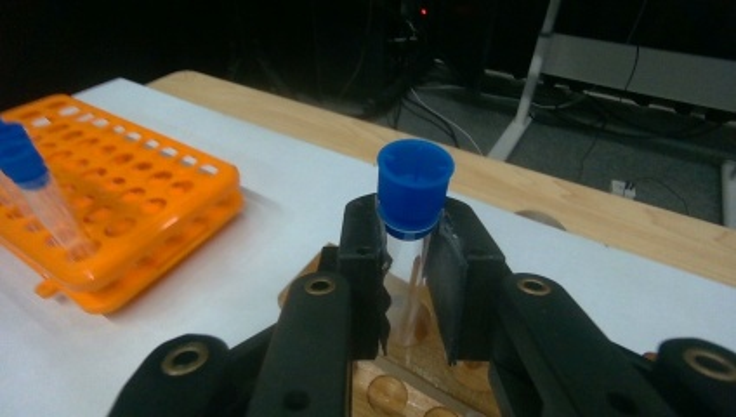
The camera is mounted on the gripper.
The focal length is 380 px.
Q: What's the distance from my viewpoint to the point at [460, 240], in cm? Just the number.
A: 7.7
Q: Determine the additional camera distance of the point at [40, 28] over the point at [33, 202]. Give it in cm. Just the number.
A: 79.0
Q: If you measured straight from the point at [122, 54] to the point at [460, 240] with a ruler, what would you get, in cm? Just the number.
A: 142.2
